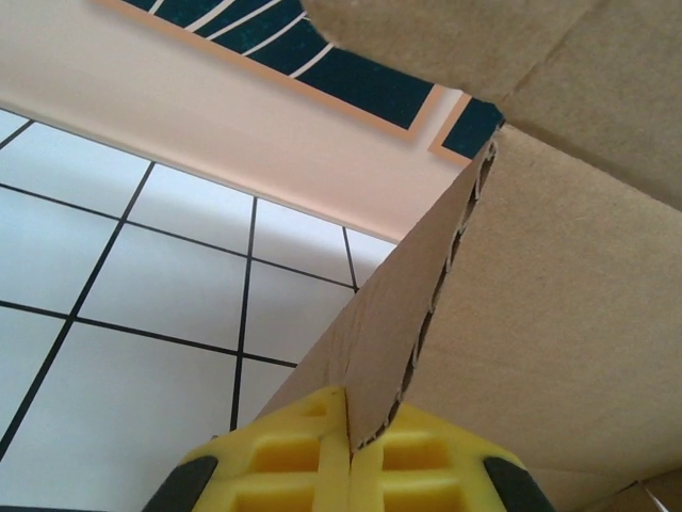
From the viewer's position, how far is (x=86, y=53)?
14.47 inches

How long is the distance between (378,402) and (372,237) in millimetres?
404

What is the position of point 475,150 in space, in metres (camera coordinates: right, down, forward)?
(0.152, -0.119, 0.467)

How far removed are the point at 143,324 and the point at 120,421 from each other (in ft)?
0.21

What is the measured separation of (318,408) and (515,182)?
2.42 inches

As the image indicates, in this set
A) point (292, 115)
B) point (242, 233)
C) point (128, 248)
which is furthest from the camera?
point (292, 115)

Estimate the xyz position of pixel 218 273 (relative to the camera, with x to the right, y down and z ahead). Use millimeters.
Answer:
(-91, 12, 321)

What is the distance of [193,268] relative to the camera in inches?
12.37

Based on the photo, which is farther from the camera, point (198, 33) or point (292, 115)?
point (292, 115)

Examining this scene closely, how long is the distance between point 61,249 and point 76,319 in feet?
0.20

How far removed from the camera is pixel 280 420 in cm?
7.6

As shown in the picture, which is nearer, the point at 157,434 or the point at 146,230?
the point at 157,434

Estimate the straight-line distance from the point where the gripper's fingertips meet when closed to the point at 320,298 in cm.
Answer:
25.9

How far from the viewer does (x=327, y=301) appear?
354 millimetres

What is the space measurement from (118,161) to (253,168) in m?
0.13

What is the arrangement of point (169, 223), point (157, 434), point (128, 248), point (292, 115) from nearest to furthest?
point (157, 434) < point (128, 248) < point (169, 223) < point (292, 115)

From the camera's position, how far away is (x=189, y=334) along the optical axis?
0.880ft

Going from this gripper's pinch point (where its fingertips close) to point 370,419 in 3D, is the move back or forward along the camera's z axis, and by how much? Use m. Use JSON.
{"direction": "back", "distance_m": 0.024}

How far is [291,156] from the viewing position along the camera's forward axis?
44.6 centimetres

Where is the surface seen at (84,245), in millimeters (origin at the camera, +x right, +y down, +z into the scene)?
(-172, -8, 284)

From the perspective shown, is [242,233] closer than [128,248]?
No

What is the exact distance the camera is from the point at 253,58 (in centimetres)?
38.5

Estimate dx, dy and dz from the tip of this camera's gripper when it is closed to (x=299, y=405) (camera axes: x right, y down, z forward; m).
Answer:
(-0.009, -0.005, -0.012)

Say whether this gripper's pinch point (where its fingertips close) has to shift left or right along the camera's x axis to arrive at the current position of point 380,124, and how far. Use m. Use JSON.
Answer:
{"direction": "right", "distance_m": 0.042}

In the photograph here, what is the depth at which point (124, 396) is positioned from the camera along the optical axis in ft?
0.72

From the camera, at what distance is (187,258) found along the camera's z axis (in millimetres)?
317

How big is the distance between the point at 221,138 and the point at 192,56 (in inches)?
3.10
